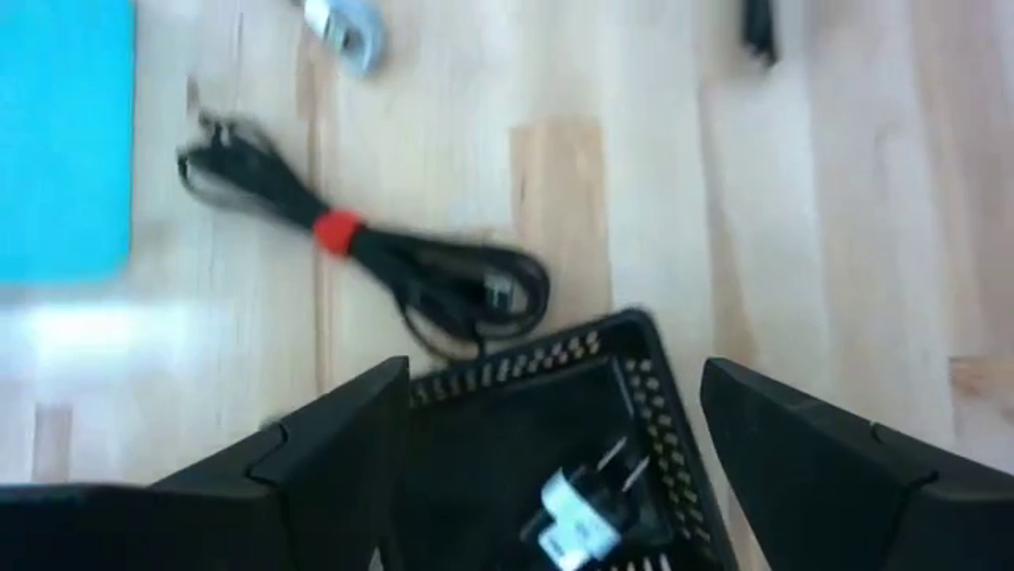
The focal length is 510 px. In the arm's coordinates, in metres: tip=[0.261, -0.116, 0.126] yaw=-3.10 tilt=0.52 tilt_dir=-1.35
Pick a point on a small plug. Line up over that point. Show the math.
Small plug: pixel (574, 506)
Going straight down, the gripper lands at: (563, 375)
Error right in the picture: about 0.004 m
Error up in the picture: about -0.052 m
Picture right, in the arm's axes = (cos(yaw), sin(yaw)) = (cos(-3.10), sin(-3.10)) = (-0.999, -0.042)
Picture up, in the arm's axes = (-sin(yaw), cos(yaw)) = (0.042, -0.999)
Move = error right * picture right + error up * picture up = 0.004 * (-0.999, -0.042) + (-0.052) * (0.042, -0.999) = (-0.006, 0.052) m
Target = tip + move = (0.261, -0.116) + (-0.006, 0.052) = (0.255, -0.064) m
Distance to move = sqrt((-0.006)^2 + 0.052^2) = 0.052 m
Lined up to begin with (within 0.02 m)? 0.052 >= 0.02, so no
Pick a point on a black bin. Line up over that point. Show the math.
Black bin: pixel (547, 452)
Going straight down, the gripper lands at: (563, 375)
Error right in the picture: about -0.008 m
Error up in the picture: about -0.035 m
Picture right, in the arm's axes = (cos(yaw), sin(yaw)) = (cos(-3.10), sin(-3.10)) = (-0.999, -0.042)
Picture up, in the arm's axes = (-sin(yaw), cos(yaw)) = (0.042, -0.999)
Move = error right * picture right + error up * picture up = -0.008 * (-0.999, -0.042) + (-0.035) * (0.042, -0.999) = (0.007, 0.035) m
Target = tip + move = (0.261, -0.116) + (0.007, 0.035) = (0.268, -0.081) m
Distance to move = sqrt(0.007^2 + 0.035^2) = 0.036 m
Lined up to begin with (within 0.02 m)? 0.036 >= 0.02, so no
